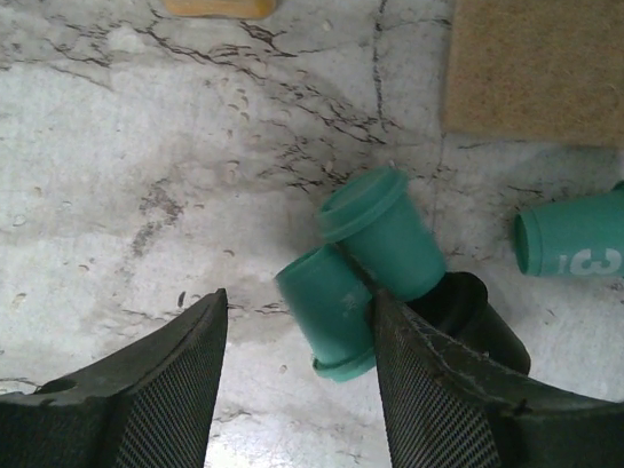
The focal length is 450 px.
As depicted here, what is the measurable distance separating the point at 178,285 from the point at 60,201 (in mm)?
59

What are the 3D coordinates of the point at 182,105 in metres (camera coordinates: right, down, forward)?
(-0.050, -0.050, 0.176)

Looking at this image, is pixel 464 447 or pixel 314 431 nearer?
pixel 464 447

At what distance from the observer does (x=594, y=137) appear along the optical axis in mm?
165

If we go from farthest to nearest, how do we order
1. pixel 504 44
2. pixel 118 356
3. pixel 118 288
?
pixel 118 288, pixel 504 44, pixel 118 356

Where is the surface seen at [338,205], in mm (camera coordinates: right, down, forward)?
(9, -10, 152)

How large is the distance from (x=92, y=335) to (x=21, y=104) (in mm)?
98

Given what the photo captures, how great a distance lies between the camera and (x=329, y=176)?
0.18m

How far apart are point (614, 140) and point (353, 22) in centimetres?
10.5

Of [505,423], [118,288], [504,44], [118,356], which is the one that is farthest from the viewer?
[118,288]

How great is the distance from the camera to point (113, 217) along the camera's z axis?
0.18 metres

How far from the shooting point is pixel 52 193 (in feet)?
0.59

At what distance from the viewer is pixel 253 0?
15.1 centimetres

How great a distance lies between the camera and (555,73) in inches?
6.42

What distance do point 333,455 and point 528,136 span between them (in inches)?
5.90

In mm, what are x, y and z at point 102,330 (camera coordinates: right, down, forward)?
(-88, 40, 186)

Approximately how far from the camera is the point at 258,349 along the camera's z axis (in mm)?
184

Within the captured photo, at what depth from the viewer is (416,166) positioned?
6.89 inches

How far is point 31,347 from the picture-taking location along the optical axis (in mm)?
188

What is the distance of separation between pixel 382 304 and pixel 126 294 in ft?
0.37

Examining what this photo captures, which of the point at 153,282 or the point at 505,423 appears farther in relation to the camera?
the point at 153,282

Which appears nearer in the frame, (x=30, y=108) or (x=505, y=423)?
(x=505, y=423)

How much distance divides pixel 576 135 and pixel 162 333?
6.15 inches
